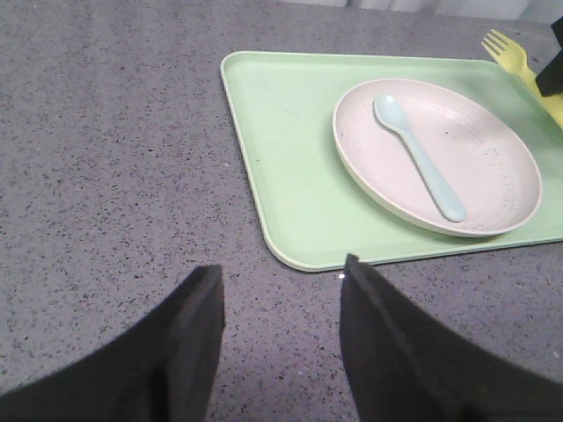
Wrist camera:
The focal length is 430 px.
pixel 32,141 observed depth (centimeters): 34.4
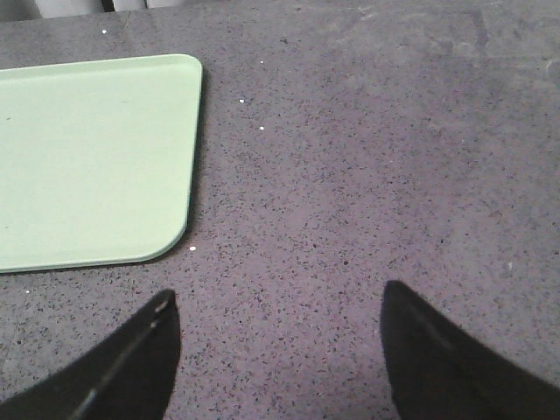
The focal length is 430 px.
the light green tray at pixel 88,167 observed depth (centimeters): 39.6
